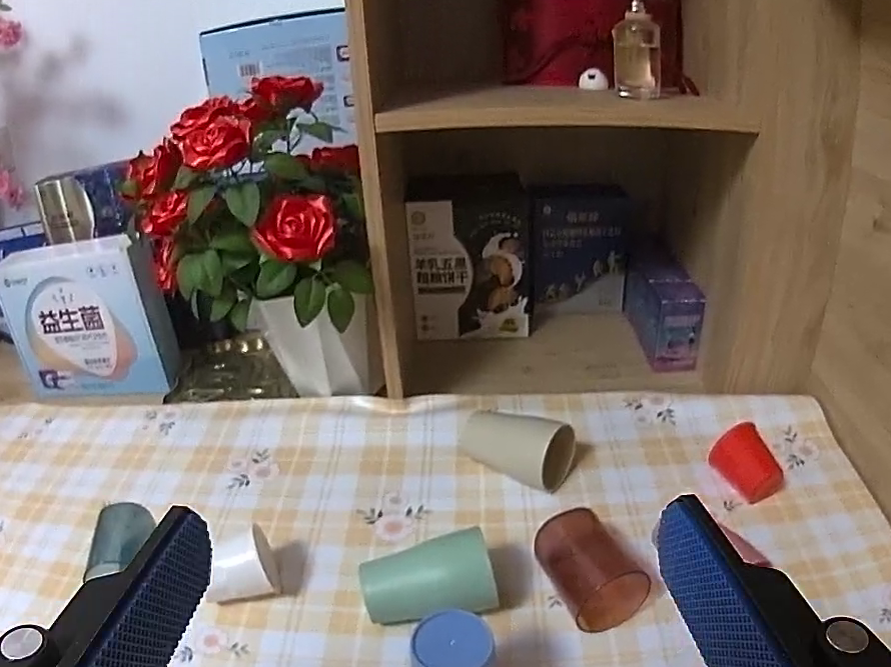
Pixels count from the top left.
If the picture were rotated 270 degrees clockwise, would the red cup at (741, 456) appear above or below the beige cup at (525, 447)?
Above.
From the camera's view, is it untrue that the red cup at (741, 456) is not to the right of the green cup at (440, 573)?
Yes.
